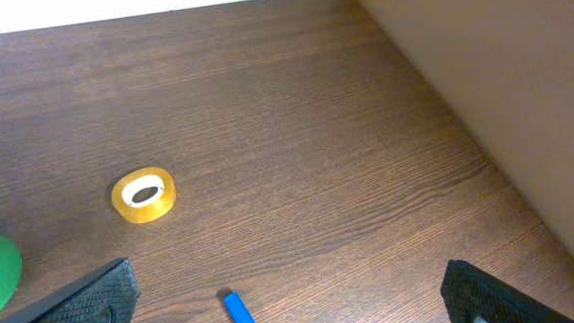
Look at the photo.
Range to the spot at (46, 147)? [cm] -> 34.7 cm, roughly.
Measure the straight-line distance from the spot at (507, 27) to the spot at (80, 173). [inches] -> My estimate is 20.3 in.
